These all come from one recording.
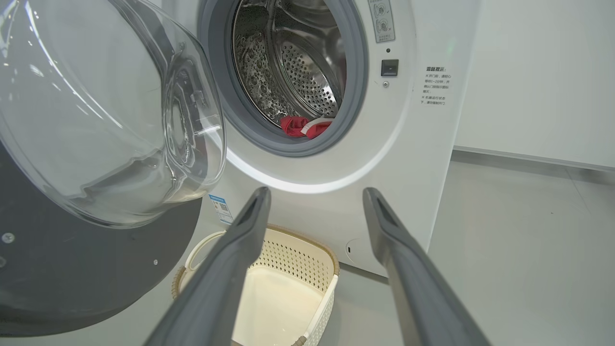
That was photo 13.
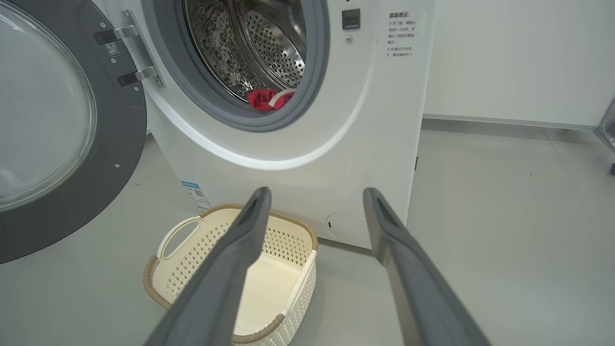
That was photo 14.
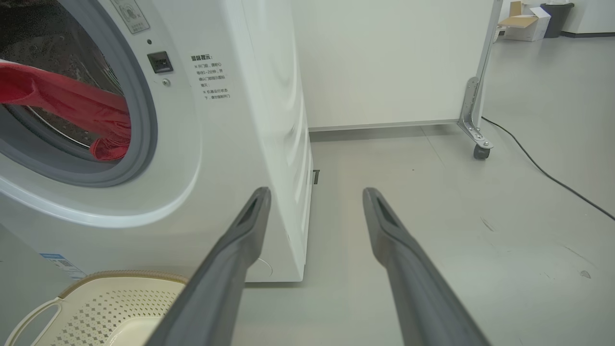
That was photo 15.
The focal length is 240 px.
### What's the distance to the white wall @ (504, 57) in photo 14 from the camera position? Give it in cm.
Approximately 67.5cm.

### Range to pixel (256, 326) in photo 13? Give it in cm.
Approximately 46.7cm.

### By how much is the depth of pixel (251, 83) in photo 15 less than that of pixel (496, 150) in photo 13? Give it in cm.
55.9cm.

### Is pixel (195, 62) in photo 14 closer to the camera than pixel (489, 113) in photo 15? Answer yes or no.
Yes.

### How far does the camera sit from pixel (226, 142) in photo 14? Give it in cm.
Approximately 47.4cm.

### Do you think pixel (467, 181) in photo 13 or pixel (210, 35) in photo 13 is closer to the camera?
Pixel (210, 35) in photo 13.

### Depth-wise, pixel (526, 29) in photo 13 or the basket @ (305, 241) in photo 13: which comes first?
The basket @ (305, 241) in photo 13.

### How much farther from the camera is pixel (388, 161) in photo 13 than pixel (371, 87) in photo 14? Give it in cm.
5.9cm.

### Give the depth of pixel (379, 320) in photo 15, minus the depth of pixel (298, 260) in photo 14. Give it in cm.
-6.5cm.

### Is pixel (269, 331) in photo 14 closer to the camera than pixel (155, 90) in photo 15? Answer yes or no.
No.

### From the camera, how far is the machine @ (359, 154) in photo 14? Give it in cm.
Approximately 36.2cm.

